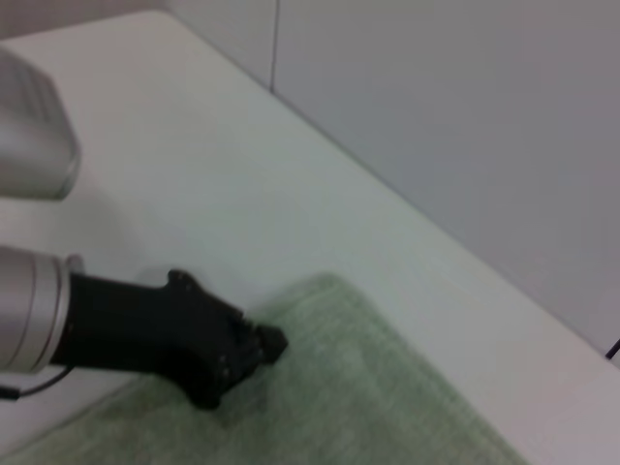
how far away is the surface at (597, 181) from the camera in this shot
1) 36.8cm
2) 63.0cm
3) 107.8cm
1
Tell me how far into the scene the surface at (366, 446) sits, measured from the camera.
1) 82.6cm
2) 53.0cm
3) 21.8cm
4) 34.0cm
4
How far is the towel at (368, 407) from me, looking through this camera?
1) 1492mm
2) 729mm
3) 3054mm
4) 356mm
4
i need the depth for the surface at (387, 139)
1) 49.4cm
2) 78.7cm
1
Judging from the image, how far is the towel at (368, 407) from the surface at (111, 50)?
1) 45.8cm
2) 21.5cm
1
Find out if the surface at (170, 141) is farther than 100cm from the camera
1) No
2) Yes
1
